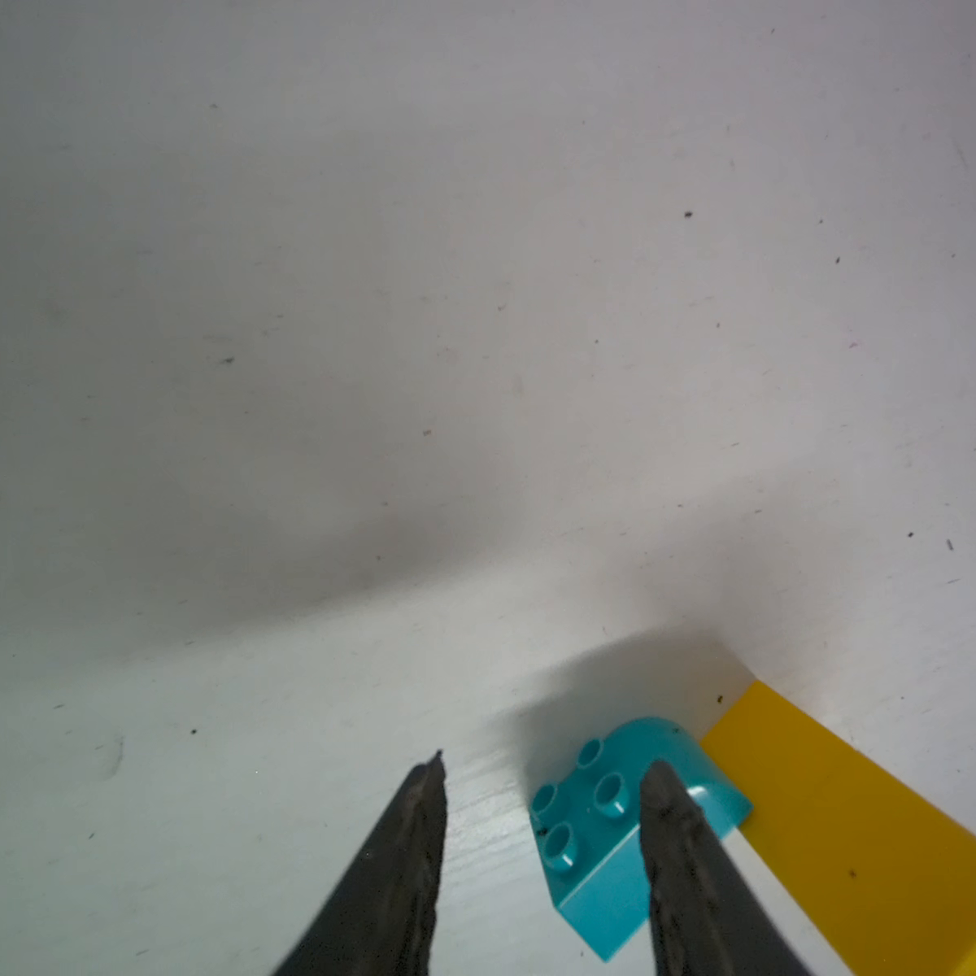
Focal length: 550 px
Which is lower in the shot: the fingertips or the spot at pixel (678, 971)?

The spot at pixel (678, 971).

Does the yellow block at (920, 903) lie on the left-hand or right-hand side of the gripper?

Right.

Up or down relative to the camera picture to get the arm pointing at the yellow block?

Down.

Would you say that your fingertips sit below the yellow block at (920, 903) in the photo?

No.

